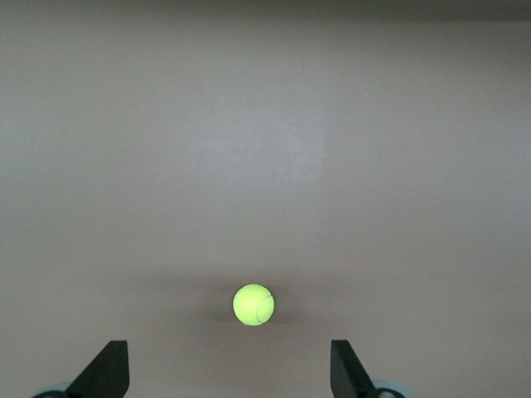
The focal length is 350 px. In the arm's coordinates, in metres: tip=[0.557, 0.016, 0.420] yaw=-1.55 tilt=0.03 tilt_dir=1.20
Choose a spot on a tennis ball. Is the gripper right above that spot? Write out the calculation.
Tennis ball: pixel (254, 304)
Spot straight below the gripper: (253, 234)
Gap right in the picture ≈ 0.001 m
Gap up in the picture ≈ -0.098 m
Picture right, in the arm's axes = (cos(yaw), sin(yaw)) = (cos(-1.55), sin(-1.55)) = (0.021, -1.000)
Picture up, in the arm's axes = (-sin(yaw), cos(yaw)) = (1.000, 0.021)
Move = gap right · picture right + gap up · picture up = 0.001 · (0.021, -1.000) + (-0.098) · (1.000, 0.021) = (-0.098, -0.003) m
New position = tip + move = (0.557, 0.016) + (-0.098, -0.003) = (0.459, 0.013) m
Distance to move = √((-0.098)² + (-0.003)²) = 0.098 m
Lined up (within 0.02 m)? 0.098 ≥ 0.02, so no
